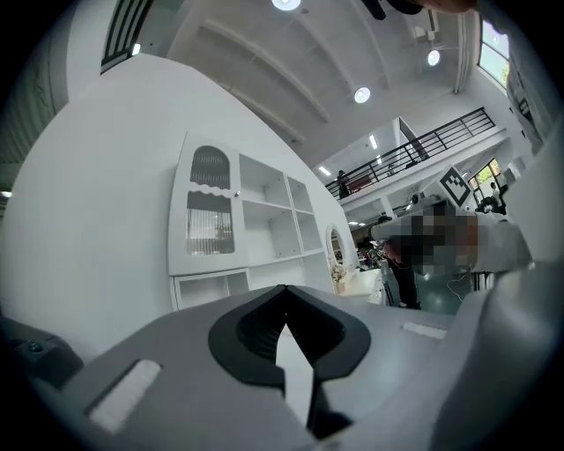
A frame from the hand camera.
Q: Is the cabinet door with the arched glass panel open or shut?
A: Shut
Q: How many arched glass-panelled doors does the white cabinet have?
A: The white cabinet has one arched glass-panelled door.
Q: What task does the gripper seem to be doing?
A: Unclear; it is near a white cabinet
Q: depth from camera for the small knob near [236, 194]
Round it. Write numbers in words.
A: fifty-seven centimetres
